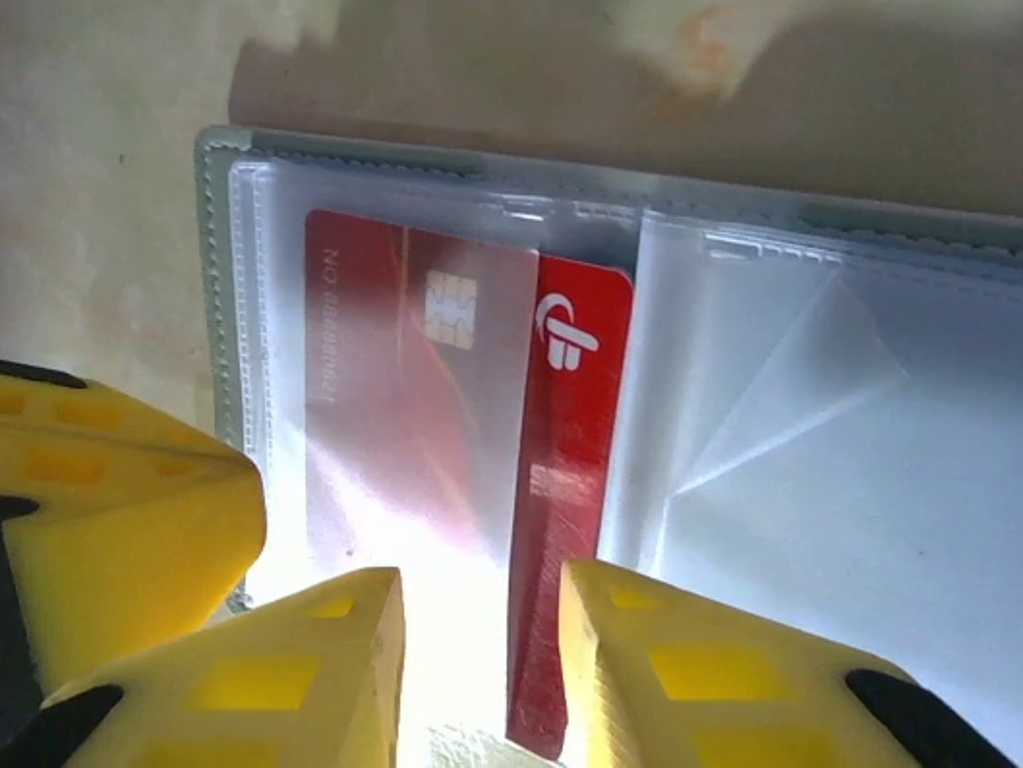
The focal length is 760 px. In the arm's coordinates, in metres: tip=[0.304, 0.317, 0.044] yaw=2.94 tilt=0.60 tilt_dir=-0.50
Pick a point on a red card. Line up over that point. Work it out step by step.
Red card: at (424, 401)
Going straight down, the gripper lands at: (561, 520)
Gap right in the picture ≈ -0.023 m
Gap up in the picture ≈ 0.015 m
Picture right, in the arm's axes = (cos(yaw), sin(yaw)) = (cos(2.94), sin(2.94)) = (-0.980, 0.200)
Picture up, in the arm's axes = (-sin(yaw), cos(yaw)) = (-0.200, -0.980)
Move = gap right × picture right + gap up × picture up = -0.023 × (-0.980, 0.200) + 0.015 × (-0.200, -0.980) = (0.020, -0.019) m
Target = tip + move = (0.304, 0.317) + (0.020, -0.019) = (0.324, 0.298) m
Length of the move = √(0.020² + (-0.019)²) = 0.028 m
Lined up before moving (within 0.02 m)? 0.028 ≥ 0.02, so no
